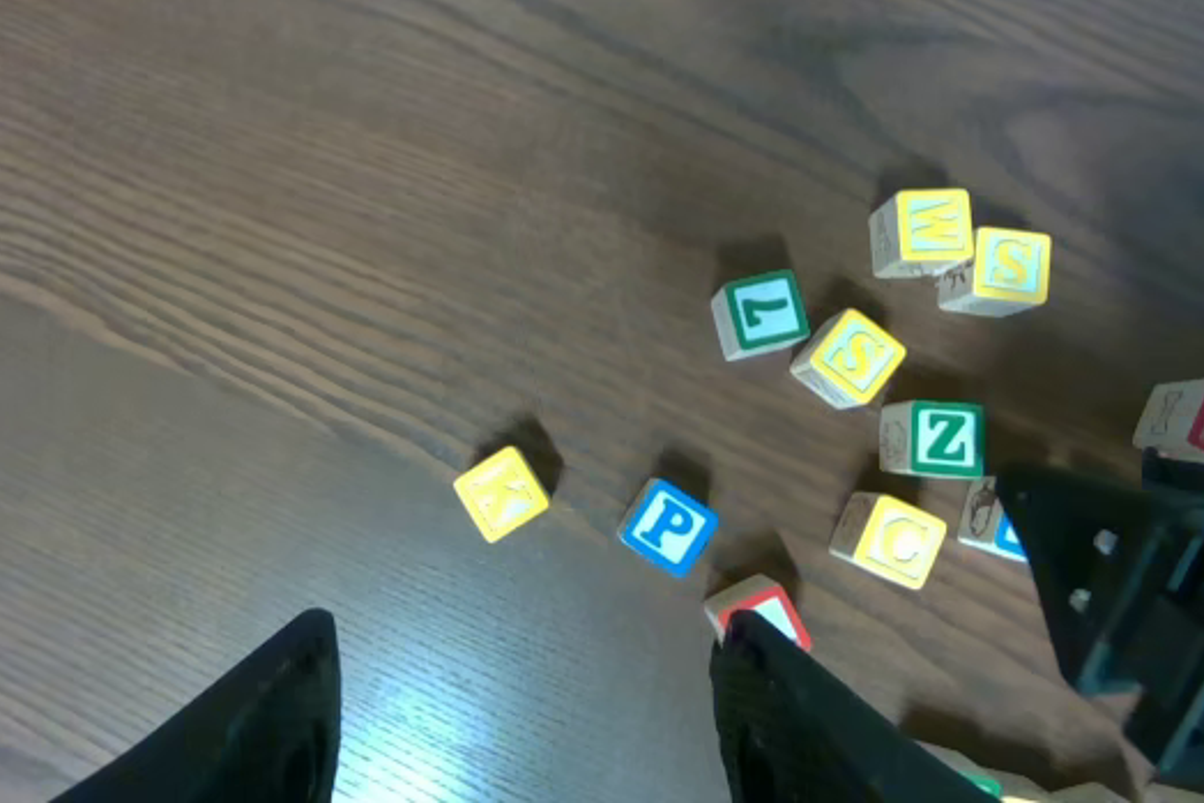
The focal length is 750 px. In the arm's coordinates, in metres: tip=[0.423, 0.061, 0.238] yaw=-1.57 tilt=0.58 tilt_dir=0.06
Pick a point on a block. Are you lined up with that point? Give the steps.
Block: pixel (846, 364)
Where the gripper would land: (538, 533)
Error right in the image: about 0.126 m
Error up in the image: about 0.072 m
Image right, in the arm's axes = (cos(yaw), sin(yaw)) = (cos(-1.57), sin(-1.57)) = (0.001, -1.000)
Image up, in the arm's axes = (-sin(yaw), cos(yaw)) = (1.000, 0.001)
Move = error right * image right + error up * image up = 0.126 * (0.001, -1.000) + 0.072 * (1.000, 0.001) = (0.072, -0.126) m
New position = tip + move = (0.423, 0.061) + (0.072, -0.126) = (0.495, -0.065) m
Length of the move = sqrt(0.072^2 + (-0.126)^2) = 0.145 m
Lined up (within 0.02 m)? 0.145 >= 0.02, so no
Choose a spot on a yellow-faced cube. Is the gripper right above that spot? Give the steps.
Yellow-faced cube: pixel (503, 495)
Where the gripper would land: (538, 533)
Error right in the image: about -0.015 m
Error up in the image: about 0.017 m
Image right, in the arm's axes = (cos(yaw), sin(yaw)) = (cos(-1.57), sin(-1.57)) = (0.001, -1.000)
Image up, in the arm's axes = (-sin(yaw), cos(yaw)) = (1.000, 0.001)
Move = error right * image right + error up * image up = -0.015 * (0.001, -1.000) + 0.017 * (1.000, 0.001) = (0.017, 0.015) m
New position = tip + move = (0.423, 0.061) + (0.017, 0.015) = (0.440, 0.076) m
Length of the move = sqrt(0.017^2 + 0.015^2) = 0.023 m
Lined up (within 0.02 m)? 0.023 >= 0.02, so no
